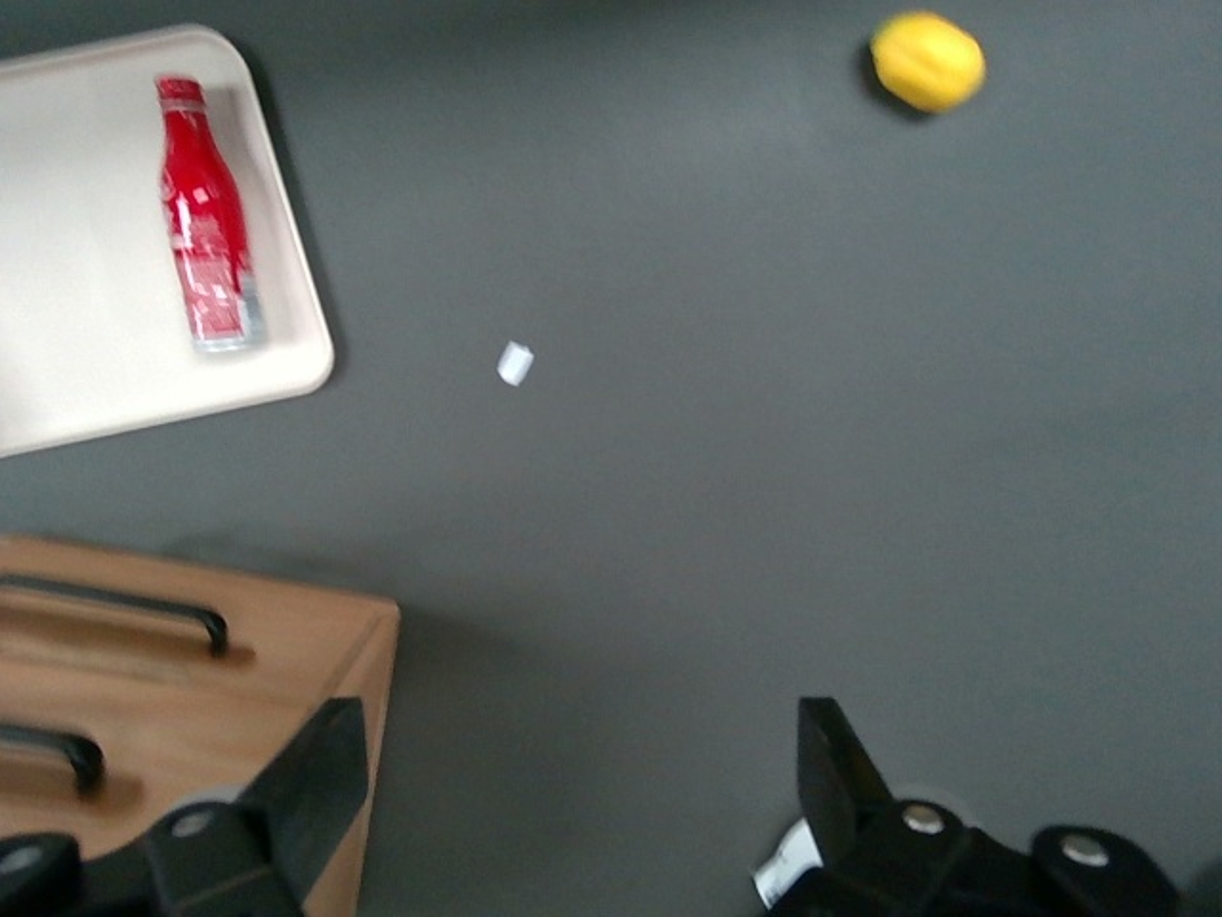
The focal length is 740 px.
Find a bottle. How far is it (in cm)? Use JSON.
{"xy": [201, 201], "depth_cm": 52.9}
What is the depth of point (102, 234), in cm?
56.0
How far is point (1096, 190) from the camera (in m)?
0.585
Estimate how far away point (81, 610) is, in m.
0.502
